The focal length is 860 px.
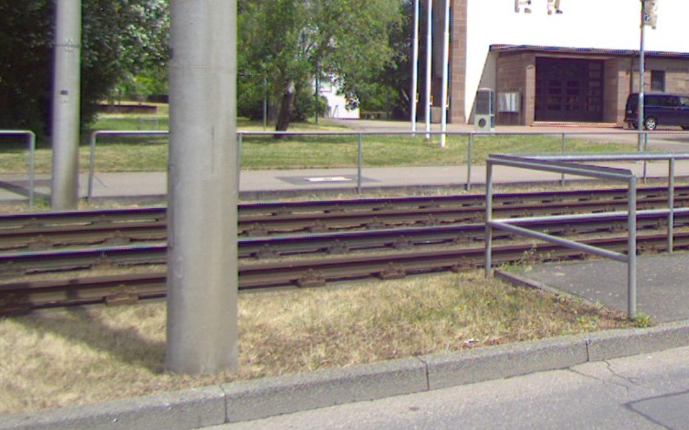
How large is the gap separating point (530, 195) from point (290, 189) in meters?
3.85

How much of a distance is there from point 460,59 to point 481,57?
1362mm

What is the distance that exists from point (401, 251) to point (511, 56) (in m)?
39.4

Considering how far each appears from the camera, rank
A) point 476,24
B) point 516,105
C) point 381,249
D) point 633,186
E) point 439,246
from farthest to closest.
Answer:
1. point 476,24
2. point 516,105
3. point 633,186
4. point 381,249
5. point 439,246

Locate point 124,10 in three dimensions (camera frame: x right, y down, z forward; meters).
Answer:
(-4.95, -4.58, 20.82)

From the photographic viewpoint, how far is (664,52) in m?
46.4

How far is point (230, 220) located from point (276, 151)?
25.8 feet

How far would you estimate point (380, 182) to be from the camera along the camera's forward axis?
570 inches

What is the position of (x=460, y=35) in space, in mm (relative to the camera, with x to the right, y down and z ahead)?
(6966, -10522, 51569)

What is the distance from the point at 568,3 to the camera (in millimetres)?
51963

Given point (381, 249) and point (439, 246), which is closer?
point (439, 246)

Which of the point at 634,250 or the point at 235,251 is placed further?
the point at 235,251

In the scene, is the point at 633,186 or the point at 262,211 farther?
the point at 633,186

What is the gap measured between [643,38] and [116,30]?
4077 centimetres

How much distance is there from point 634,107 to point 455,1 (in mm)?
13504

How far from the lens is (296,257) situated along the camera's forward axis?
786 centimetres

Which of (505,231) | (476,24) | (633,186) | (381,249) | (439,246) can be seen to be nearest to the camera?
(439,246)

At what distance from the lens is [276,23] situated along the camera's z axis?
74.8 ft

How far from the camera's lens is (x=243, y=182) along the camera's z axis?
14.0 metres

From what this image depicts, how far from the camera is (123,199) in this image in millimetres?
13061

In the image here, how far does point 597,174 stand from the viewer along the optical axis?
16.1 m

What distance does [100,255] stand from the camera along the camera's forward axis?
8817 mm

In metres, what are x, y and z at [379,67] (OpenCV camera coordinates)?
(2.25, -9.22, 56.38)
